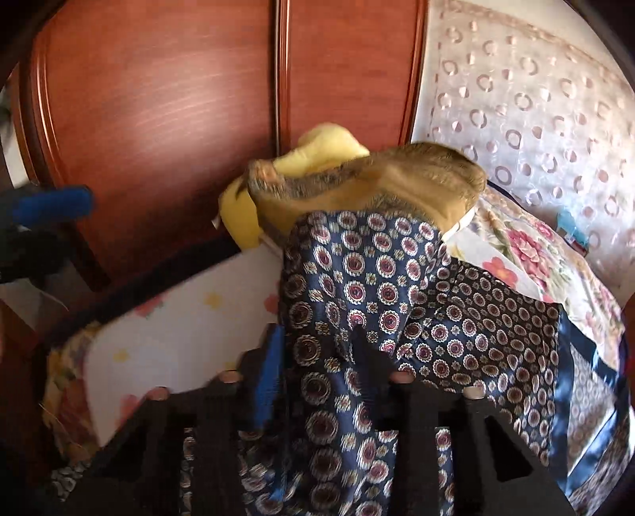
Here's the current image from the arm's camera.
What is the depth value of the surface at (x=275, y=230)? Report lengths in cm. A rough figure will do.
21 centimetres
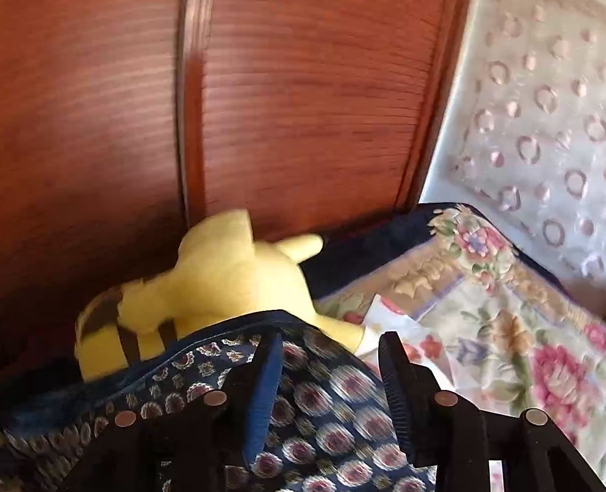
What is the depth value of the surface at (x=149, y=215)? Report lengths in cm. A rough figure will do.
70 centimetres
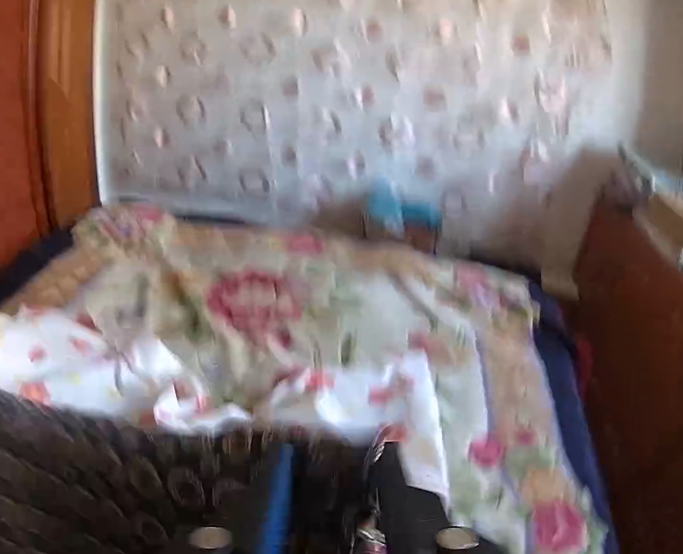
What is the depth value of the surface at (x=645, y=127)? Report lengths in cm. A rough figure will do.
167 centimetres
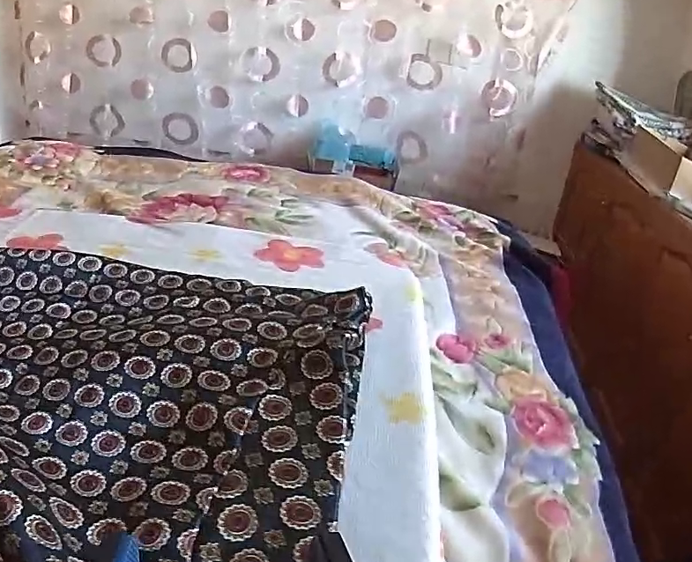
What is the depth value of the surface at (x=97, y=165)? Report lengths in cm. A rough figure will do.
143 centimetres
